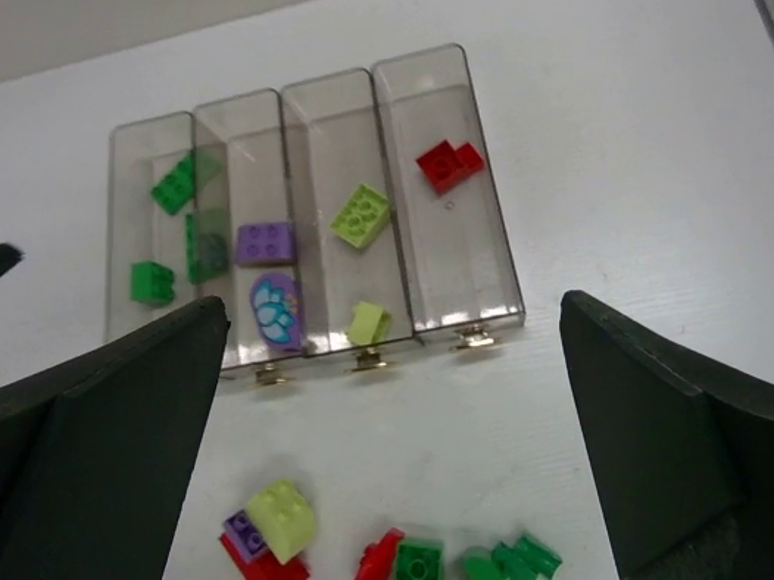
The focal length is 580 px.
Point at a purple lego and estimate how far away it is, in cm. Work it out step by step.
Position in the image: (264, 242)
Edges: (236, 243), (293, 243)
Span in pixels = 293 - 236 = 57 px
Actual span ≈ 5.0 cm
Distance = focal length * actual span / span in pixels = 580 * 5.0 / 57 = 50.9 cm
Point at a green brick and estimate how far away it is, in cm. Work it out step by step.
Position in the image: (417, 557)
Edges: (396, 559), (442, 559)
Span in pixels = 442 - 396 = 46 px
Actual span ≈ 3.2 cm
Distance = focal length * actual span / span in pixels = 580 * 3.2 / 46 = 40.3 cm
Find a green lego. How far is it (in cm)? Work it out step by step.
Position in the image: (361, 220)
Edges: (346, 240), (379, 193)
Span in pixels = sqrt((379 - 346)^2 + (240 - 193)^2) = 57 px
Actual span ≈ 4.7 cm
Distance = focal length * actual span / span in pixels = 580 * 4.7 / 57 = 47.8 cm
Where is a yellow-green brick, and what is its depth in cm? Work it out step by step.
Position in the image: (280, 513)
Edges: (262, 491), (303, 546)
Span in pixels = sqrt((303 - 262)^2 + (546 - 491)^2) = 69 px
Actual span ≈ 4.9 cm
Distance = focal length * actual span / span in pixels = 580 * 4.9 / 69 = 41.2 cm
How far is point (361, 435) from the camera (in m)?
0.449
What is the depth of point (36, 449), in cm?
7.5
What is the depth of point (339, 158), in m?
0.521
